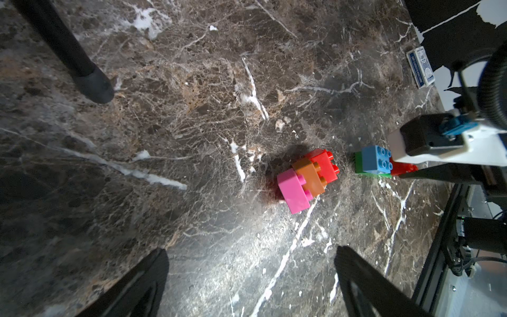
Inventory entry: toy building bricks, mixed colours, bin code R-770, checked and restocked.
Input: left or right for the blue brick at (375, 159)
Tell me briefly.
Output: Should be right.
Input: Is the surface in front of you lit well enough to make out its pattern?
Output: Yes, it's clearly visible
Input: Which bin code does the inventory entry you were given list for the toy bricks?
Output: The entry lists bin code R-770.
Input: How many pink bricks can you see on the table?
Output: Just one
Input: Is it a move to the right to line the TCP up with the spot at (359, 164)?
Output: yes
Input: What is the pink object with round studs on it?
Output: A toy building brick
